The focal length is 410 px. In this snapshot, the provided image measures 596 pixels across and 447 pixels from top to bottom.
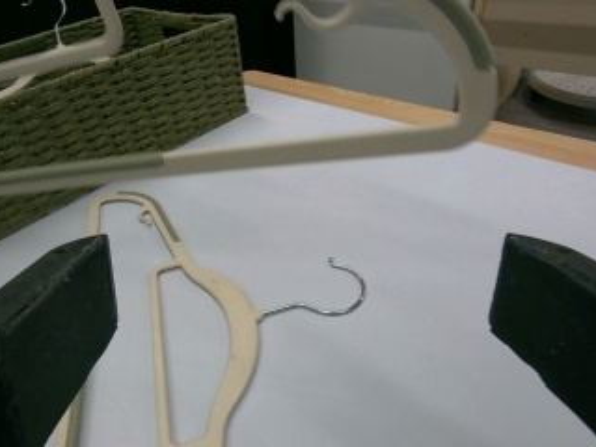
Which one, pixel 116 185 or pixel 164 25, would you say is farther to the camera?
pixel 164 25

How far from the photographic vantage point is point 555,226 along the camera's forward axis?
32.7cm

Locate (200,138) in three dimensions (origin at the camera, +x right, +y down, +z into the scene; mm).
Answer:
(-123, -106, 500)

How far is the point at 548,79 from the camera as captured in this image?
5.569ft

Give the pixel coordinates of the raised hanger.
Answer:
(244, 159)

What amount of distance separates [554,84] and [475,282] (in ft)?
5.68

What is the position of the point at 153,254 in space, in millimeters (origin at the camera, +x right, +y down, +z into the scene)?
(-124, 26, 339)

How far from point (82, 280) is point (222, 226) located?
288mm

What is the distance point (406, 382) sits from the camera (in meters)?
0.24

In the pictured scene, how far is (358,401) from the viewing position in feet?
0.75

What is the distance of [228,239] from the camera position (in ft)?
1.14

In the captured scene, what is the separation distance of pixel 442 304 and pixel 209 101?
363 millimetres

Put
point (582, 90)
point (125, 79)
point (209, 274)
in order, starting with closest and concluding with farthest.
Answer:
point (209, 274) → point (125, 79) → point (582, 90)

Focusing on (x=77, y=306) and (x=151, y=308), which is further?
(x=151, y=308)

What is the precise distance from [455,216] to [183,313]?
0.759ft

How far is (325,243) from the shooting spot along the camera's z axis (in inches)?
13.17

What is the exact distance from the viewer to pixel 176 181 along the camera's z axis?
42.7 centimetres

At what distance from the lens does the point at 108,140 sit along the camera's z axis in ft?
1.36
